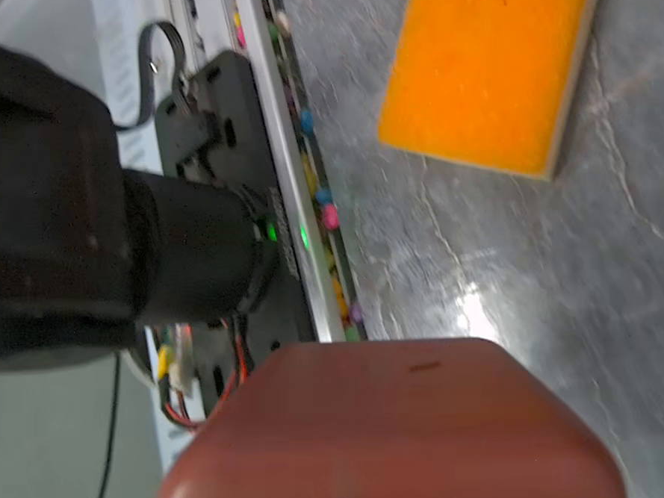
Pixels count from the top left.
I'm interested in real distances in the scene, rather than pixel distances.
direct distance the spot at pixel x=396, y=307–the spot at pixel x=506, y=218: 6 centimetres.
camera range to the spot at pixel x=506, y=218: 18 centimetres.
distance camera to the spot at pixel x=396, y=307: 20 centimetres.
